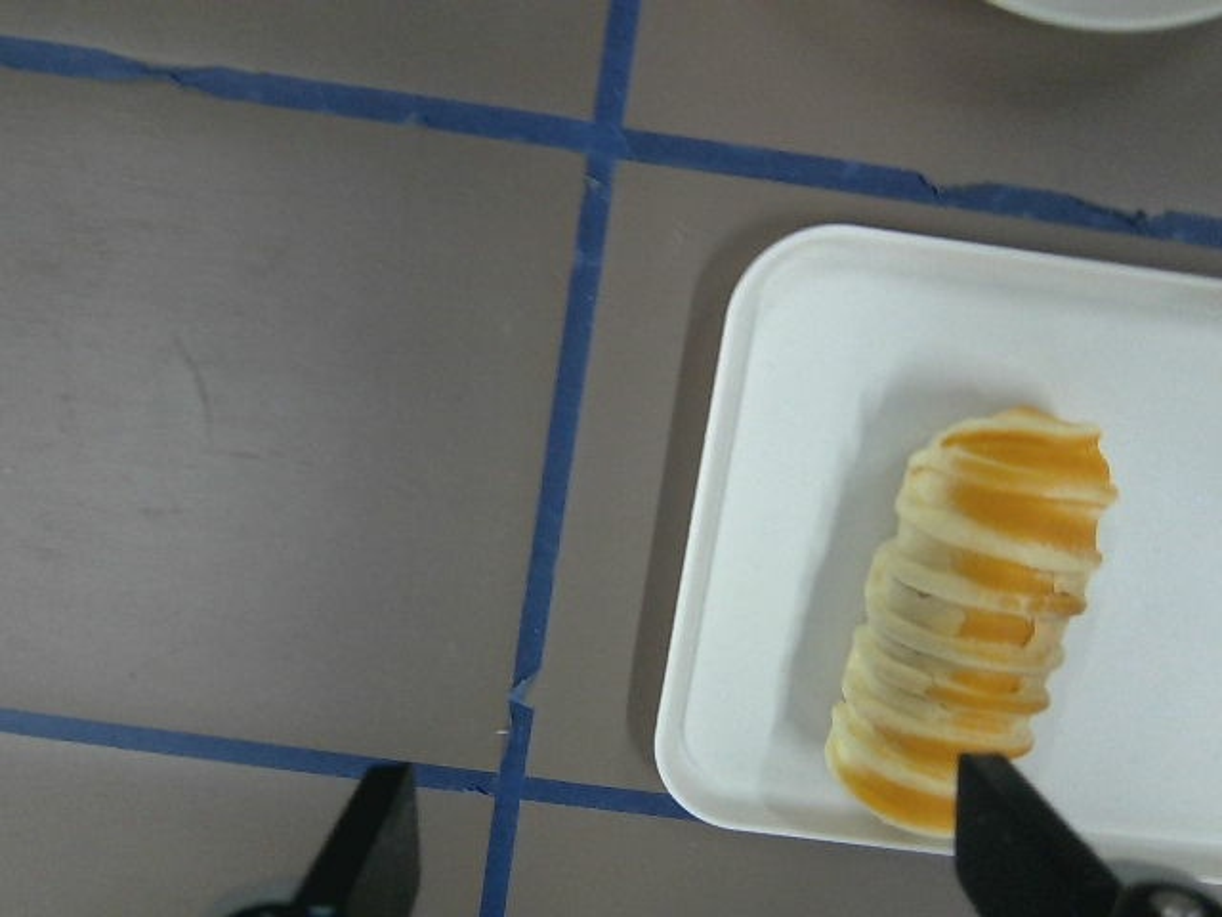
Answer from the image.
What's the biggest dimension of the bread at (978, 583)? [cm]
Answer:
14.5 centimetres
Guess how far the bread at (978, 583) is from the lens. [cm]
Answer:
27.9 centimetres
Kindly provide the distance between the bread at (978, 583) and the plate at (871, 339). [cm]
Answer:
8.8 centimetres
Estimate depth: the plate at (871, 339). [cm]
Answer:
30.1 centimetres
